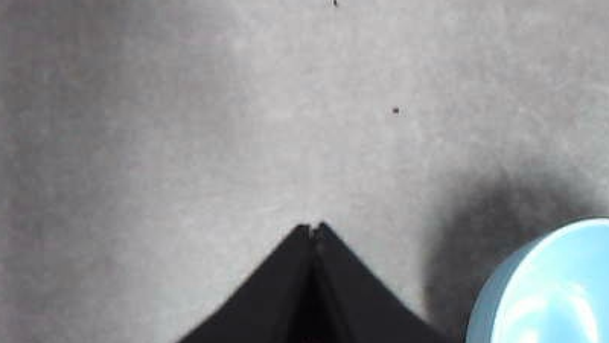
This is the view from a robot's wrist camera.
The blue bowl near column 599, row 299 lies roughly ten inches from the fingertips.
